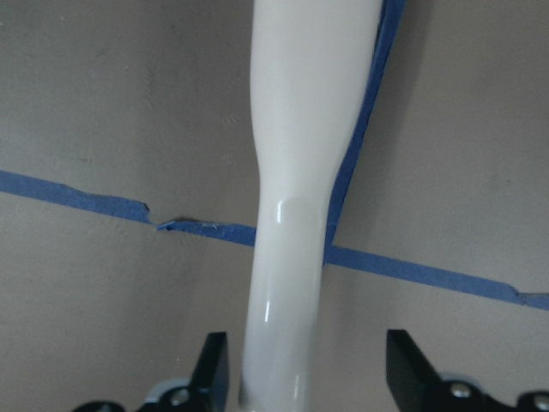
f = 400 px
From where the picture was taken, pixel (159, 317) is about 0.203 metres away.
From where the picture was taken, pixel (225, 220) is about 0.189 metres away.
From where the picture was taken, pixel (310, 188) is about 0.127 metres away.
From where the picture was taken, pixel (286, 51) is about 0.118 metres away.
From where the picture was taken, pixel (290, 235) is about 0.127 metres away.
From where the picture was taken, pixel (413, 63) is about 0.172 metres away.
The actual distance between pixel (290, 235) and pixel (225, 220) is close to 0.069 metres.
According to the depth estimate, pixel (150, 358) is 0.210 metres from the camera.
